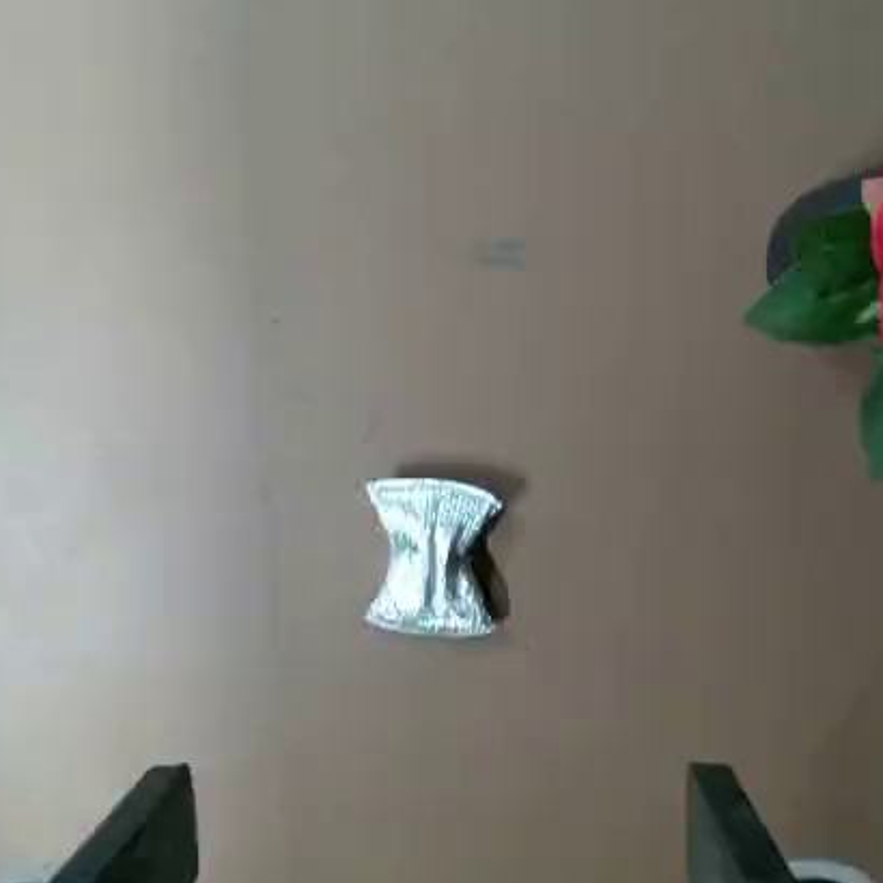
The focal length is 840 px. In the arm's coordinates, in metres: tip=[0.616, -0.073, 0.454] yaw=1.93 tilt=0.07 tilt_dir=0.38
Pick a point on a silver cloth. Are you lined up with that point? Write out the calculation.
Silver cloth: at (436, 520)
Where the gripper would land: (483, 444)
Gap right in the image ≈ -0.033 m
Gap up in the image ≈ -0.049 m
Image right, in the arm's axes = (cos(yaw), sin(yaw)) = (cos(1.93), sin(1.93)) = (-0.352, 0.936)
Image up, in the arm's axes = (-sin(yaw), cos(yaw)) = (-0.936, -0.352)
Move = gap right × image right + gap up × image up = -0.033 × (-0.352, 0.936) + (-0.049) × (-0.936, -0.352) = (0.057, -0.014) m
Target = tip + move = (0.616, -0.073) + (0.057, -0.014) = (0.673, -0.087) m
Length of the move = √(0.057² + (-0.014)²) = 0.059 m
Lined up (within 0.02 m)? 0.059 ≥ 0.02, so no
